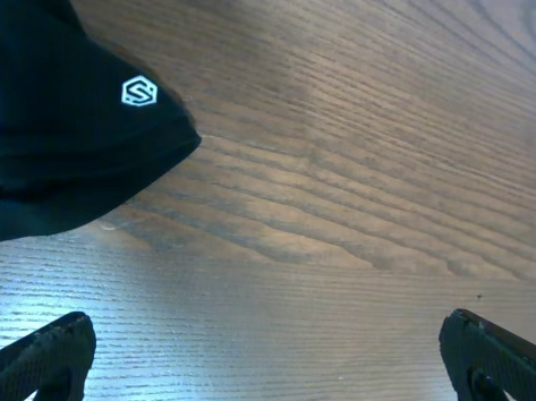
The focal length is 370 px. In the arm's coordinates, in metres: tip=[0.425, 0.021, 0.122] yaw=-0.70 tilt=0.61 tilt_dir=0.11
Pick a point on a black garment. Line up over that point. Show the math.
Black garment: at (20, 176)
Spot straight below the gripper: (170, 250)
Gap right in the image ≈ -0.070 m
Gap up in the image ≈ 0.041 m
Image right, in the arm's axes = (cos(yaw), sin(yaw)) = (cos(-0.70), sin(-0.70)) = (0.765, -0.644)
Image up, in the arm's axes = (-sin(yaw), cos(yaw)) = (0.644, 0.765)
Move = gap right × image right + gap up × image up = -0.070 × (0.765, -0.644) + 0.041 × (0.644, 0.765) = (-0.027, 0.076) m
Goal = tip + move = (0.425, 0.021) + (-0.027, 0.076) = (0.398, 0.097) m
Distance to move = √((-0.027)² + 0.076²) = 0.081 m
Lined up already (within 0.02 m)? 0.081 ≥ 0.02, so no
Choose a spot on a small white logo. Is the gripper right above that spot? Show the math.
Small white logo: at (138, 87)
Spot straight below the gripper: (170, 250)
Gap right in the image ≈ -0.019 m
Gap up in the image ≈ 0.087 m
Image right, in the arm's axes = (cos(yaw), sin(yaw)) = (cos(-0.70), sin(-0.70)) = (0.765, -0.644)
Image up, in the arm's axes = (-sin(yaw), cos(yaw)) = (0.644, 0.765)
Move = gap right × image right + gap up × image up = -0.019 × (0.765, -0.644) + 0.087 × (0.644, 0.765) = (0.041, 0.079) m
Goal = tip + move = (0.425, 0.021) + (0.041, 0.079) = (0.466, 0.100) m
Distance to move = √(0.041² + 0.079²) = 0.089 m
Lined up (within 0.02 m)? 0.089 ≥ 0.02, so no
